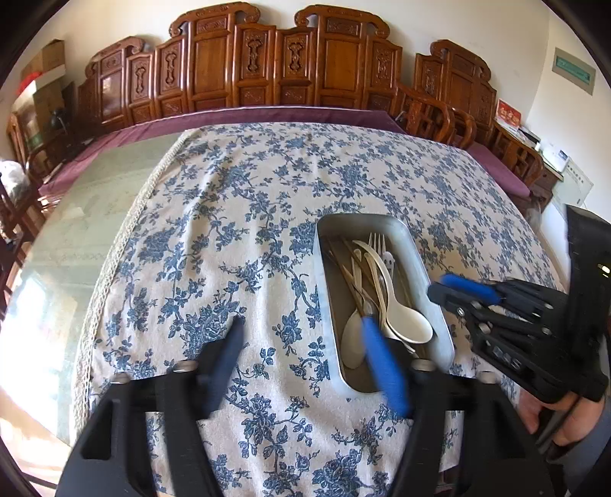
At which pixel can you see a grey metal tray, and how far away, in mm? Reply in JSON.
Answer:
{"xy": [412, 267], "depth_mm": 275}

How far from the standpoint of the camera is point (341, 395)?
0.209m

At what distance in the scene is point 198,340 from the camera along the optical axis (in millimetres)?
233

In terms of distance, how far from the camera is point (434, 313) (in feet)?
0.745

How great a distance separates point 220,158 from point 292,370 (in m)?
0.441

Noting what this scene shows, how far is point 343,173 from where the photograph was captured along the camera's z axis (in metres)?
0.447

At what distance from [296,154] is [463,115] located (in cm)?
81.4

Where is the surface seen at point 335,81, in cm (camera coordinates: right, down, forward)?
(16.2, -96.7, 99.7)

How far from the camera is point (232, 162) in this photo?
0.451 m

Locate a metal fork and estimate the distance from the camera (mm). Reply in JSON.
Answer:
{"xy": [377, 241], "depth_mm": 319}

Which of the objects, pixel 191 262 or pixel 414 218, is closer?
pixel 191 262

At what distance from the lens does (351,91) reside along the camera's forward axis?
3.390 feet

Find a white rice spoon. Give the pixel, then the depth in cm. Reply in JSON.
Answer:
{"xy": [406, 325], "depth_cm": 22.9}

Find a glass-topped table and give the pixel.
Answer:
(88, 213)

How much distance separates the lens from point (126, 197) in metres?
0.374

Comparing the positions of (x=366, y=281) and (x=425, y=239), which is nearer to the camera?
(x=366, y=281)

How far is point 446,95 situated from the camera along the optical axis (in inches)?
39.51

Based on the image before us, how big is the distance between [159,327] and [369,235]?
302mm

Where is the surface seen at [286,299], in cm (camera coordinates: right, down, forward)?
(-2.1, 4.6, 27.3)

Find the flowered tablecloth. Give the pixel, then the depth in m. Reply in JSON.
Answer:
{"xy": [267, 199], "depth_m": 0.381}

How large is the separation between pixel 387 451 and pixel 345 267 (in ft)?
0.761

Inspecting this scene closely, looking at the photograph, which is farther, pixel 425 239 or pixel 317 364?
pixel 425 239
